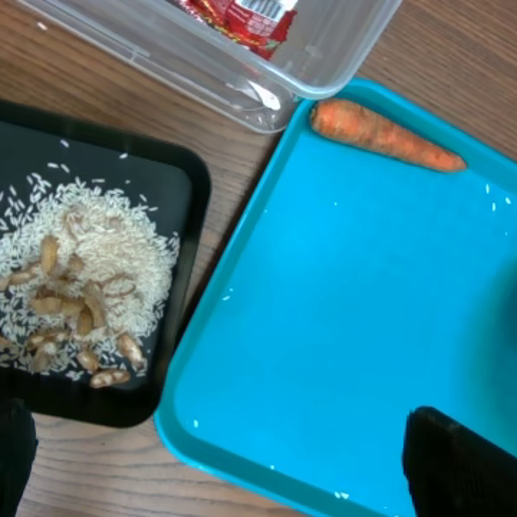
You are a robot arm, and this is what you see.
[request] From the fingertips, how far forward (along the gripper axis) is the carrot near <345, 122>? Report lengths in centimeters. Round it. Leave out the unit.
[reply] 25
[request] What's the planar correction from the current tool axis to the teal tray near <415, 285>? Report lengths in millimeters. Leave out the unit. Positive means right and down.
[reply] 149, 101
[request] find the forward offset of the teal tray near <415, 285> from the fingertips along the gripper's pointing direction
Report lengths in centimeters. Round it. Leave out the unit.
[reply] 24
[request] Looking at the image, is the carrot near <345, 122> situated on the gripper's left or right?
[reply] right
